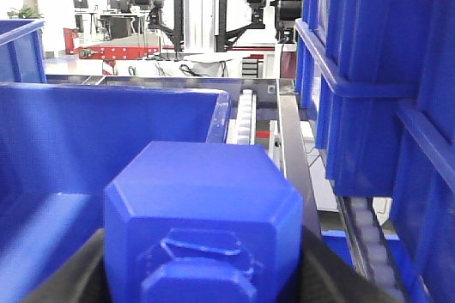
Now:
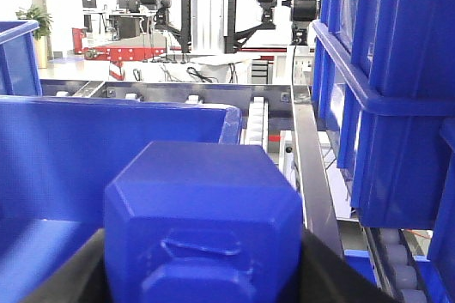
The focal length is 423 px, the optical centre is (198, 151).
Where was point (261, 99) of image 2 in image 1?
[249, 91]
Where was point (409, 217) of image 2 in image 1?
[373, 185]
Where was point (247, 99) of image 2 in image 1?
[237, 92]
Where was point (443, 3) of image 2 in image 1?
[395, 2]
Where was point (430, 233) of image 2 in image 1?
[392, 199]
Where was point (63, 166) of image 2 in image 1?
[77, 145]
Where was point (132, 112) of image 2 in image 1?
[138, 97]
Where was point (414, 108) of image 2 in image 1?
[373, 90]
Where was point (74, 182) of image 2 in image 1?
[86, 159]
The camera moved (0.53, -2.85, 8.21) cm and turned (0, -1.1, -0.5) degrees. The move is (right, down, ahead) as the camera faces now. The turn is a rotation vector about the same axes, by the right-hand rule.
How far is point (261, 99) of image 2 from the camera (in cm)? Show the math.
Match in image 1: (249, 91)
Lens distortion: small
Without the rotation = (249, 91) rotated by (0, 1.1, 0.5) degrees = (258, 91)
Parallax in y = 91 - 99 = -8 px, too small to triangulate
Estimated depth ~ 96.8 cm
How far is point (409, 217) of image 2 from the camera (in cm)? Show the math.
Match in image 1: (373, 185)
Lens distortion: small
Without the rotation = (373, 185) rotated by (0, 1.1, 0.5) degrees = (382, 187)
Parallax in y = 187 - 217 = -30 px
Pixels from centre = 187 - 151 = 36 px
Depth = (focal length * move down - pixels from centre * move ahead) / parallax = (423 * (-2.85) - 36 * 8.21) / (-30) = (-1205.55 - 295.56) / (-30) = -1501.11 / (-30) = 50.0 cm
